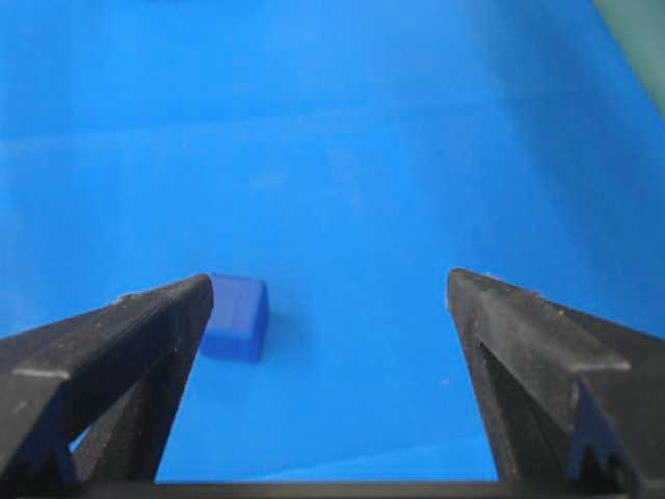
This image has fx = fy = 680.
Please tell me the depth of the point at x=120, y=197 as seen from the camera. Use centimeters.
That's 49.9 cm.
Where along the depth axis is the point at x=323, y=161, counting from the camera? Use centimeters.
It's roughly 51.9 cm from the lens.
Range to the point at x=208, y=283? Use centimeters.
Somewhere near 15.0 cm.
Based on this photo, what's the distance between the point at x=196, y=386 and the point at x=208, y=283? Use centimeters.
29.0 cm
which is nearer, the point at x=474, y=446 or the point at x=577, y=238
The point at x=474, y=446, by the look of it.
